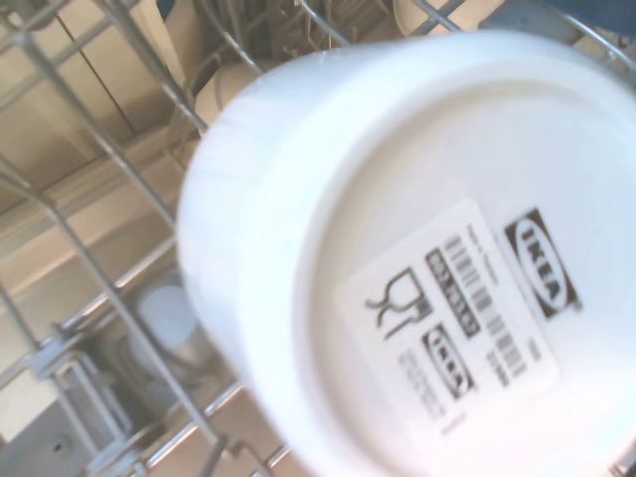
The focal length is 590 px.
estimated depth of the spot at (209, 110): 0.455 meters.
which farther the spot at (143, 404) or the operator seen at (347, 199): Not in view.
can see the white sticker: Yes.
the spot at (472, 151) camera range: 0.098 meters.
